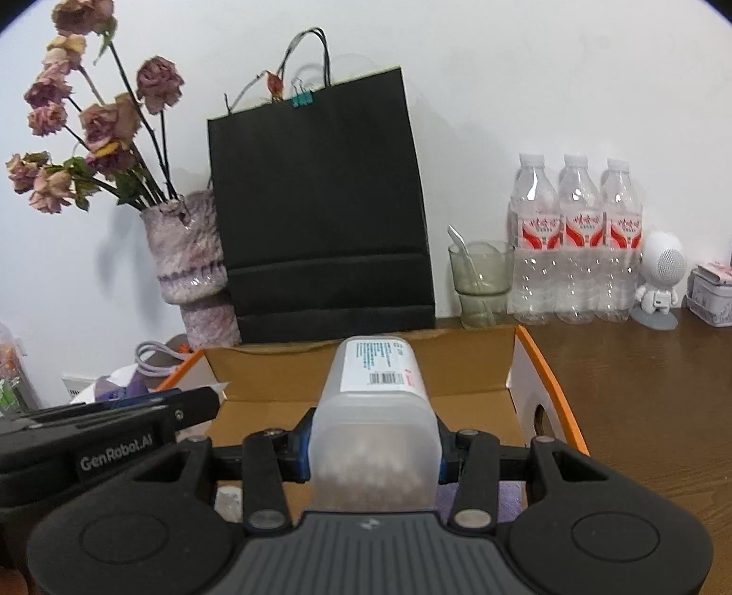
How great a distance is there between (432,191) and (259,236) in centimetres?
23.3

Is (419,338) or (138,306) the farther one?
(138,306)

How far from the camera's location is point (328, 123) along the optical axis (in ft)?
1.152

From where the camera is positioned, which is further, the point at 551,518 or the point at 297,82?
the point at 297,82

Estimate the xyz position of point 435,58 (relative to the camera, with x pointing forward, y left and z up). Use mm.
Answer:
(384, -91, 323)

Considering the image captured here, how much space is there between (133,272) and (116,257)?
0.064 m

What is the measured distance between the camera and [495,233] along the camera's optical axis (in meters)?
0.459

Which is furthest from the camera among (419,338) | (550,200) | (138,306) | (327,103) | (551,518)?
(138,306)

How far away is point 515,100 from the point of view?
38.3cm

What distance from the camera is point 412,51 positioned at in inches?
15.18

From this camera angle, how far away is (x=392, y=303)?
39.9cm

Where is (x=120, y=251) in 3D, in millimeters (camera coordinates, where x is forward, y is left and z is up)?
(611, 521, 112)

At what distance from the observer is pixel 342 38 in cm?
39.4

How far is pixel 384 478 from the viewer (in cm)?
7.8

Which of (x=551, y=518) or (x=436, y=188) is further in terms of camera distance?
(x=436, y=188)

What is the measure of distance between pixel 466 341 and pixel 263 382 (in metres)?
0.212

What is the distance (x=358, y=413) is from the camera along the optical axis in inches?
3.24

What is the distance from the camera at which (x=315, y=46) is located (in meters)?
0.405

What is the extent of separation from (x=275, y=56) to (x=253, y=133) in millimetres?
169

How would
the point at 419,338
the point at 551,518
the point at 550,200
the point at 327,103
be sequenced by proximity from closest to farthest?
the point at 551,518 → the point at 419,338 → the point at 327,103 → the point at 550,200

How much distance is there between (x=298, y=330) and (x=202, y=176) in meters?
0.315

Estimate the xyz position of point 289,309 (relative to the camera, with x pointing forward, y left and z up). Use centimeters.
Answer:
(43.1, 9.5, -1.5)

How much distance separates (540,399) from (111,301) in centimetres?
85.3
